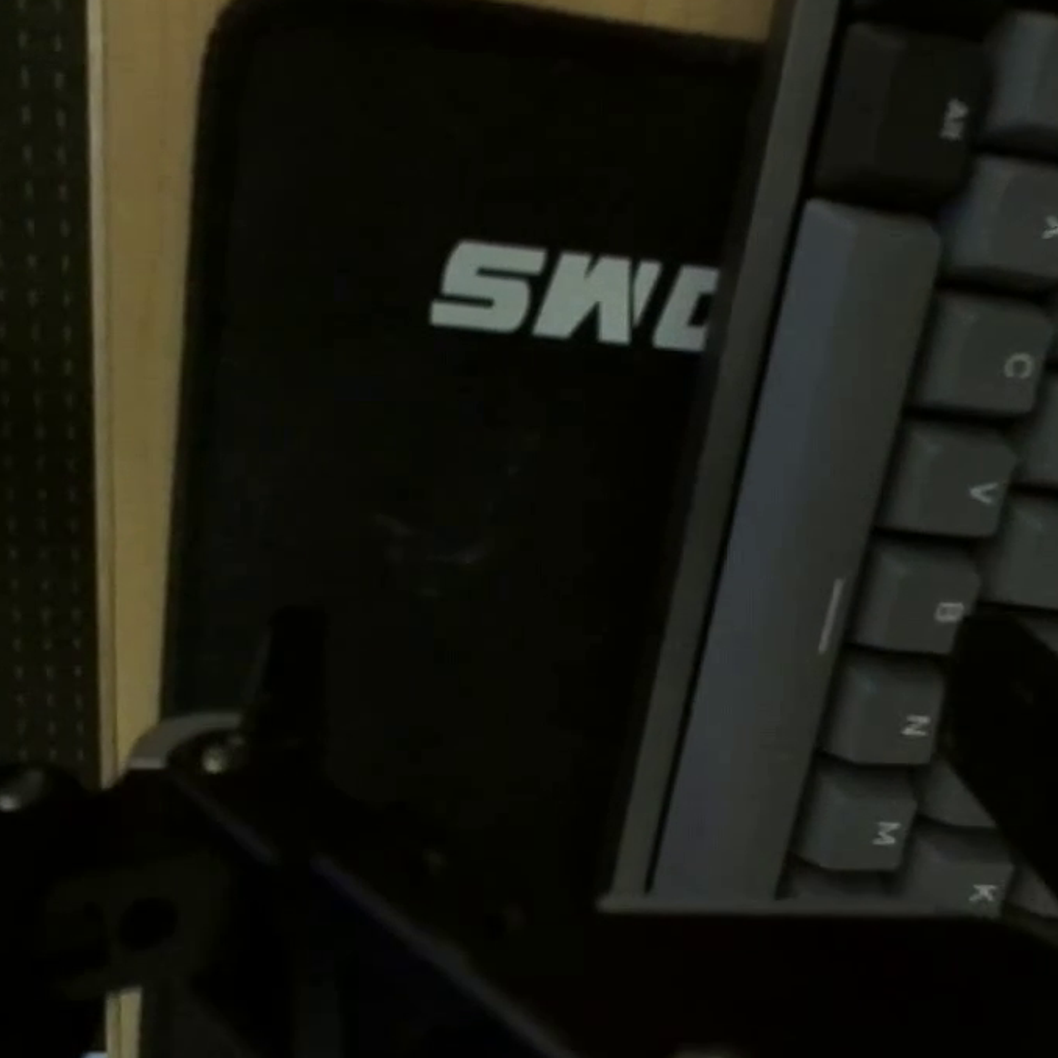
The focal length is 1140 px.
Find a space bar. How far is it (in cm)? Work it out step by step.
Location: (866, 253)
Edges: (725, 543), (858, 575)
Size in the image = √((858 - 725)² + (575 - 543)²) = 137 px
Physical size ≈ 2.0 cm
Depth = focal length · physical size / size in the image = 1140 · 2.0 / 137 = 16.6 cm
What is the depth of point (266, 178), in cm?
17.5
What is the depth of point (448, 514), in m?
0.20
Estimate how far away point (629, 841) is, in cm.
19.7
